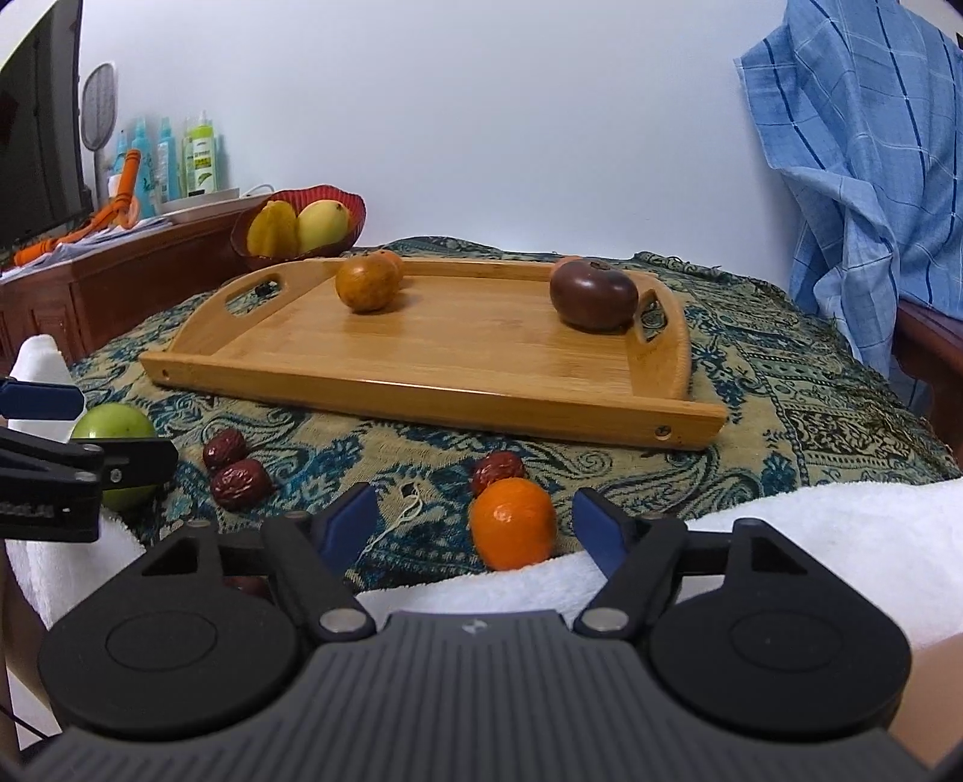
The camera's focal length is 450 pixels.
Input: Suppose someone mistakenly exchanged the positions of the dark purple fruit seen at (593, 297) and the green fruit seen at (112, 419). Would the green fruit seen at (112, 419) end up on the left or right of the dark purple fruit seen at (593, 297) from this camera's view?
Output: Right.
Input: Suppose the frame were flipped horizontally; would the green fruit seen at (112, 419) then be rightward of the dark purple fruit seen at (593, 297)?
Output: Yes.
Input: If the dark purple fruit seen at (593, 297) were put where the green fruit seen at (112, 419) is and the green fruit seen at (112, 419) where the dark purple fruit seen at (593, 297) is, would the green fruit seen at (112, 419) be moving toward the camera?
Output: No.
